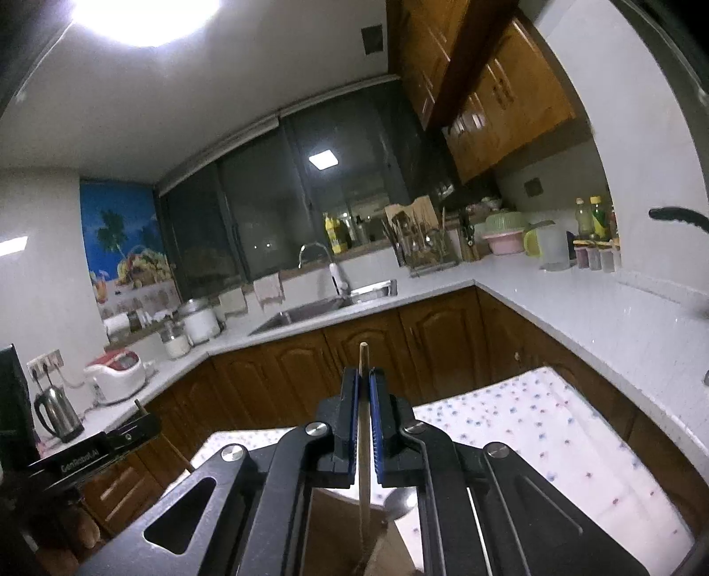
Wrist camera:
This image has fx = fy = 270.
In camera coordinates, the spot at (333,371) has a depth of 1.27 m.
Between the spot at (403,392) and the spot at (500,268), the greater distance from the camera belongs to the spot at (403,392).
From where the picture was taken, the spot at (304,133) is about 1.69 m away.
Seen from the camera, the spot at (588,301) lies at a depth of 0.49 m.
